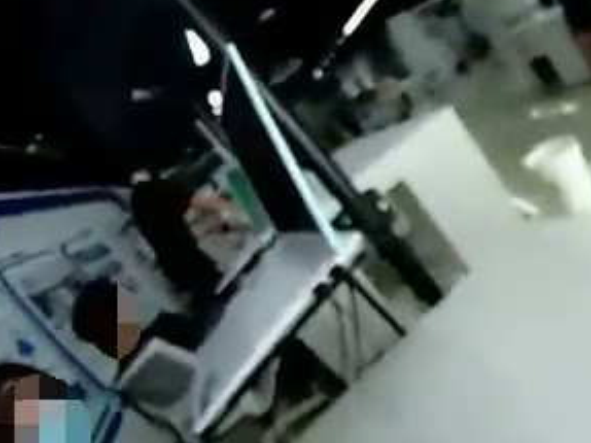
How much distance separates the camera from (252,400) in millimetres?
1661

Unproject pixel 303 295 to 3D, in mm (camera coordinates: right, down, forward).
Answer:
(8, 74, 439)

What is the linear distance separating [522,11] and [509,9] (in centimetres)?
13.4

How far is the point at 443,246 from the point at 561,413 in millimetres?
1792

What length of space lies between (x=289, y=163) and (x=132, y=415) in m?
2.54

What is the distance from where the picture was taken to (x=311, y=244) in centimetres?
56.4

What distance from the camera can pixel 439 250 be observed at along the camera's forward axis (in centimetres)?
205.4

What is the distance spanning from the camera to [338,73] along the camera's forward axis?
464.0cm

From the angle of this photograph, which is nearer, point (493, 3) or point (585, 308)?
point (585, 308)

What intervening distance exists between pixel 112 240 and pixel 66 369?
2.27 metres

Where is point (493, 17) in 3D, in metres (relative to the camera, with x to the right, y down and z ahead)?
(1.900, -2.346, 4.075)

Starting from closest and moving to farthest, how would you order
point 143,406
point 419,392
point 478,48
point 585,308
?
point 585,308
point 419,392
point 143,406
point 478,48

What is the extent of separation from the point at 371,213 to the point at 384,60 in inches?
175.24

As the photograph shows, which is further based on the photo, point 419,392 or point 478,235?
point 478,235

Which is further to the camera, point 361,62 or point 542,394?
point 361,62

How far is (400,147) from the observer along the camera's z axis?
184.4cm

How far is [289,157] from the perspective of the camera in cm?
43.2

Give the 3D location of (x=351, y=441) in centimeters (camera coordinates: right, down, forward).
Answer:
(5.2, 23.8, 43.0)

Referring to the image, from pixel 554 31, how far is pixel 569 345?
411.3 centimetres

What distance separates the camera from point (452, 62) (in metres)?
4.49

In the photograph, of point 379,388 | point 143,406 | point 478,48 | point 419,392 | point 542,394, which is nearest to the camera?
point 542,394

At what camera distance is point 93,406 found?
2.19m

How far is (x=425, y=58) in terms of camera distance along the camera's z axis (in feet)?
14.89
